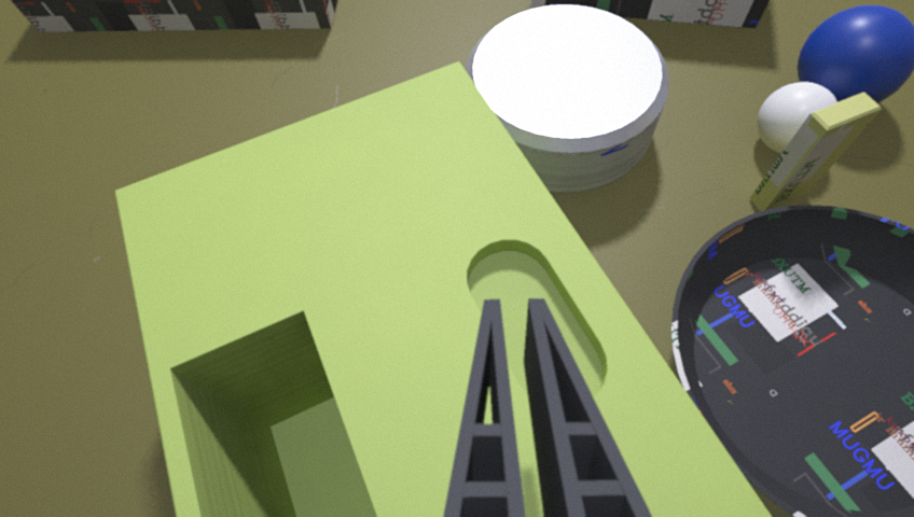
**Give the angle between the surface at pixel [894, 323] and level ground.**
0°

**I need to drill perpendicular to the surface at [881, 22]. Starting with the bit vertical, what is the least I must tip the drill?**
9°

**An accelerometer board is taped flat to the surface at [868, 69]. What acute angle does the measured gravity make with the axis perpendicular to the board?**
62°

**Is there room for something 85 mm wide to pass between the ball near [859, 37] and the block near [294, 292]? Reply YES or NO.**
YES

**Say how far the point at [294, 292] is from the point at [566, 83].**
143 mm

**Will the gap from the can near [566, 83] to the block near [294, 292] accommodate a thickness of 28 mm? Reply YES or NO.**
NO

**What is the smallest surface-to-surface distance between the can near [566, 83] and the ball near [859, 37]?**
64 mm

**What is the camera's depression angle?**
61°

